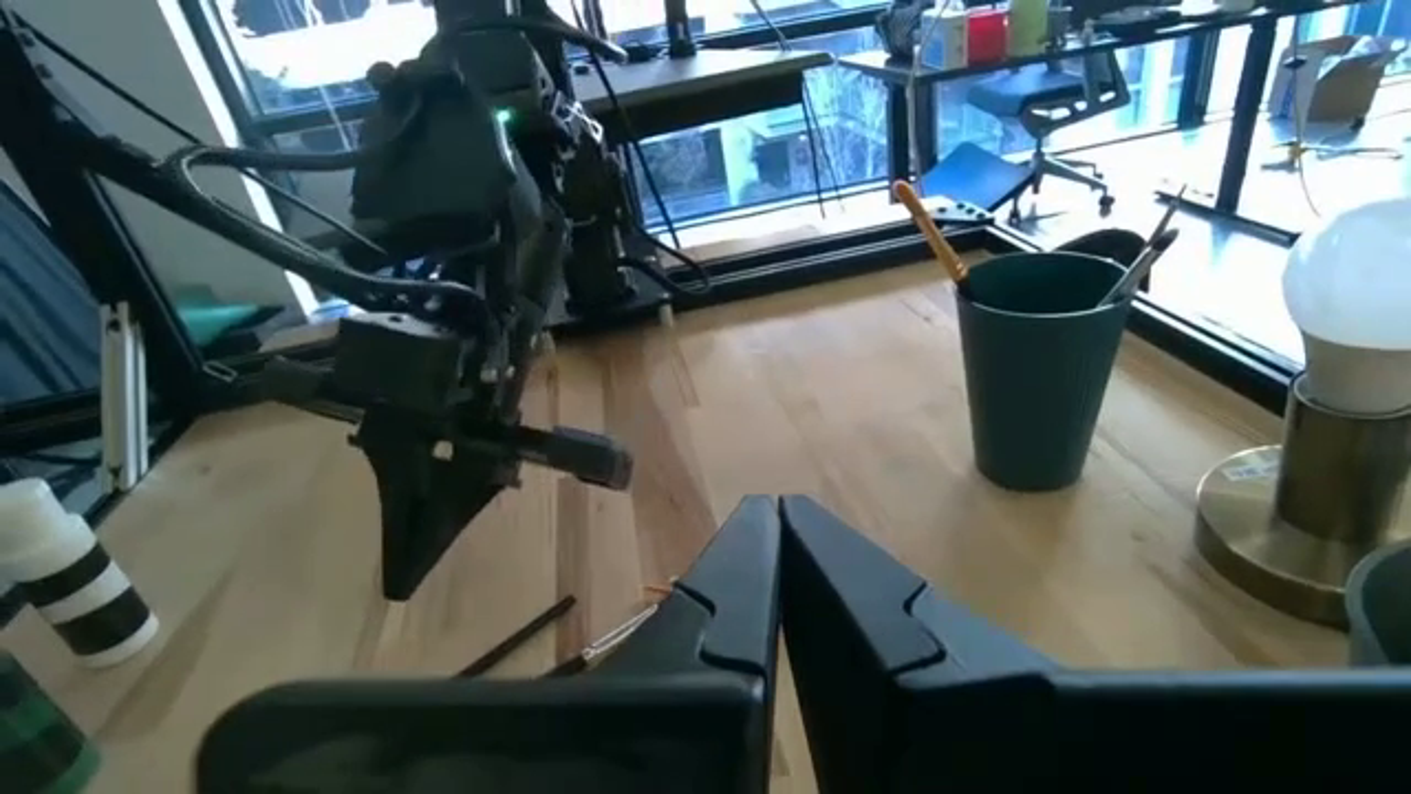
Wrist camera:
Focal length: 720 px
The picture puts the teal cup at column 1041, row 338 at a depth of 0.32 m.
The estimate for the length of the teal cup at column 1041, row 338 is 0.12 m.
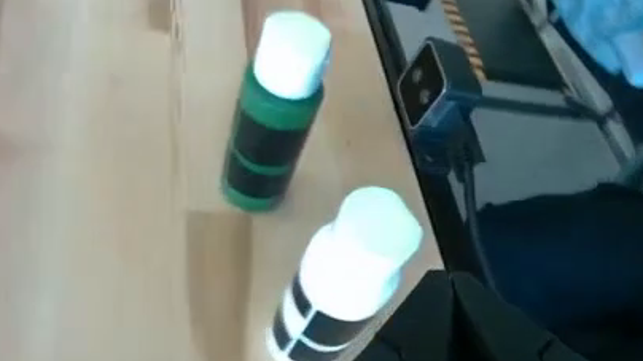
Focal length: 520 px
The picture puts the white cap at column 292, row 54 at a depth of 0.19 m.
